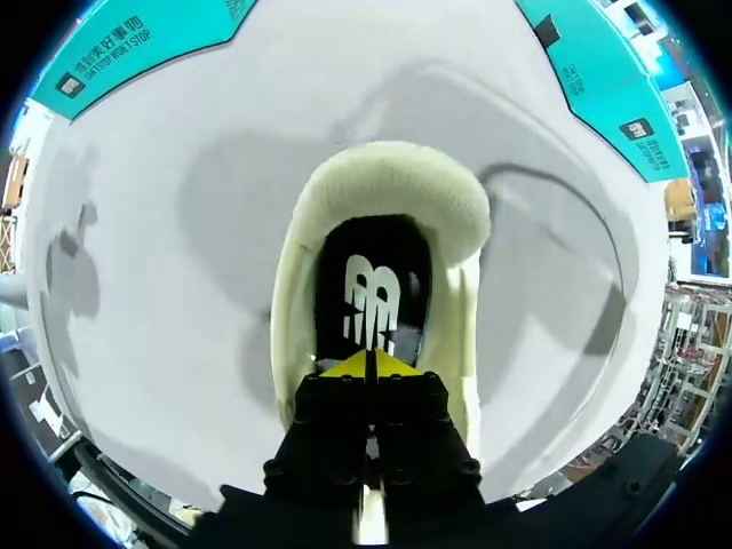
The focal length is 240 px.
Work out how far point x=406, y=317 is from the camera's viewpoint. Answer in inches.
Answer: 4.8 in, roughly.
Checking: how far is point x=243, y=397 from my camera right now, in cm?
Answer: About 15.3 cm.
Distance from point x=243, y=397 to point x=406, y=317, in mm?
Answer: Around 149 mm.
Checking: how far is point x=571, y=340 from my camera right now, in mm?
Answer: It's about 196 mm away.
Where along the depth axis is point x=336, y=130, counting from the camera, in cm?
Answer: 15.3 cm, roughly.
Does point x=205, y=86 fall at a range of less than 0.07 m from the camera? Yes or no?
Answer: no
